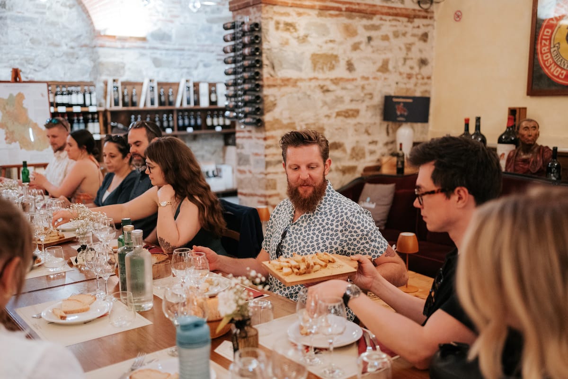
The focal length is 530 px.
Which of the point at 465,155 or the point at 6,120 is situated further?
the point at 6,120

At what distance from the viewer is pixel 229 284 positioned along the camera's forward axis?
2.15 meters

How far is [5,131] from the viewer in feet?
20.9

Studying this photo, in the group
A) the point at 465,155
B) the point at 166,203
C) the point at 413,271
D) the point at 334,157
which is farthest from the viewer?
the point at 334,157

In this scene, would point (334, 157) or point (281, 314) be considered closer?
point (281, 314)

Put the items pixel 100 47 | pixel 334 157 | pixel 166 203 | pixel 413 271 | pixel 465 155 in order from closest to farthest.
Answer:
1. pixel 465 155
2. pixel 166 203
3. pixel 413 271
4. pixel 334 157
5. pixel 100 47

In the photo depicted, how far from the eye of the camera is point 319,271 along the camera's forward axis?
2.04 meters

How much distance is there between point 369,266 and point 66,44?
23.4 ft

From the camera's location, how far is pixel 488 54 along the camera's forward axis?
595 centimetres

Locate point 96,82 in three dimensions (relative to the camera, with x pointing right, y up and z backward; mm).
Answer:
(-2856, 1624, -7992)

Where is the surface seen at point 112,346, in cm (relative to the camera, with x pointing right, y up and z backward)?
(-55, -50, -169)

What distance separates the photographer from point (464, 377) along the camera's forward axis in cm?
115

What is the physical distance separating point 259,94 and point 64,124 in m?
2.13

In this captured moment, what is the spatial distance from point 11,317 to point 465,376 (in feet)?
5.38

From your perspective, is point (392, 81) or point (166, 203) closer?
point (166, 203)

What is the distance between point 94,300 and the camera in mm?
2037

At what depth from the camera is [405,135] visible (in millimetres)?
6230

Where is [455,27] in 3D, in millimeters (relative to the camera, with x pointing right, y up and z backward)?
(2057, 1943, -6297)

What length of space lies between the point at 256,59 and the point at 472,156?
157 inches

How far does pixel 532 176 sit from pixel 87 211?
3696mm

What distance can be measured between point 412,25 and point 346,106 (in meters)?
1.40

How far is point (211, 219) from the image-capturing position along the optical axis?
3.01 m

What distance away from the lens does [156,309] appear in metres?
2.01
